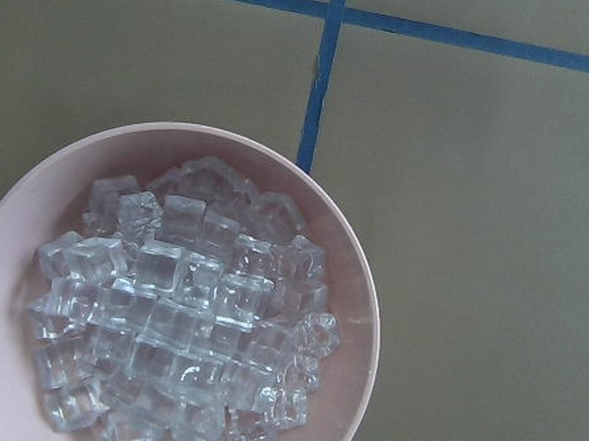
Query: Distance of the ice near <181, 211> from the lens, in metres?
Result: 0.338
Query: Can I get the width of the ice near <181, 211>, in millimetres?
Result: 20
